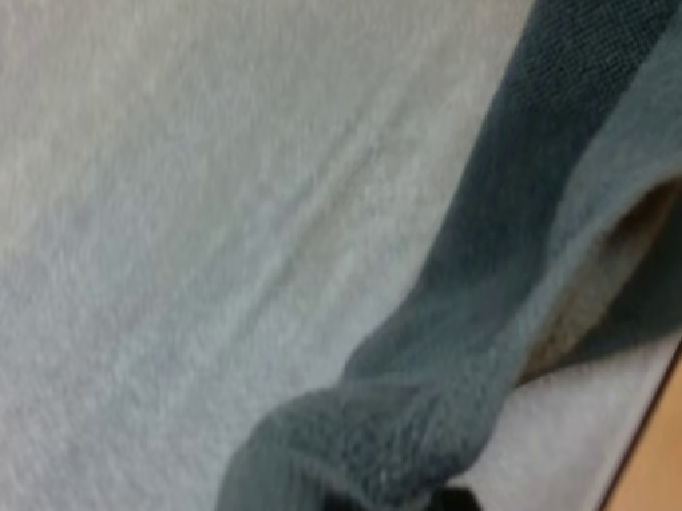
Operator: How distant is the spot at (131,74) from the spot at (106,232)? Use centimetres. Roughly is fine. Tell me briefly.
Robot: Looks like 10 centimeters.
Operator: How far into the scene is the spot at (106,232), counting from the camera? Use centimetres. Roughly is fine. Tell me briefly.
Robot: Roughly 45 centimeters.
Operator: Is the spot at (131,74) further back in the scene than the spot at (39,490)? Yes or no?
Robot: yes
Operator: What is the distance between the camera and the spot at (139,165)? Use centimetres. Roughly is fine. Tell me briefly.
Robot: It's roughly 47 centimeters from the lens.
